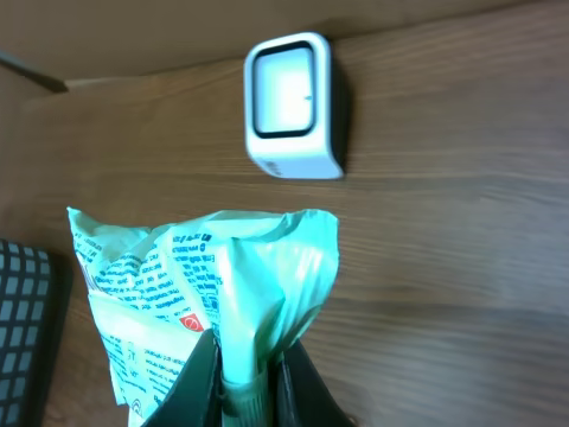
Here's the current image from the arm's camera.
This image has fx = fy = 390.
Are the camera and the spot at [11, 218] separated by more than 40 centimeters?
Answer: Yes
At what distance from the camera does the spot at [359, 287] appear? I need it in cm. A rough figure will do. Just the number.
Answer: 37
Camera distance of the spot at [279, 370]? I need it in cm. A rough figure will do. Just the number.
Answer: 8
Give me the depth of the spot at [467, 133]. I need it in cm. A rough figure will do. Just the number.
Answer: 35
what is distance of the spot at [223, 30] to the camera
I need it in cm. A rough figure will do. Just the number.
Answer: 47
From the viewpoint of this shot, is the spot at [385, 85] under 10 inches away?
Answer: No
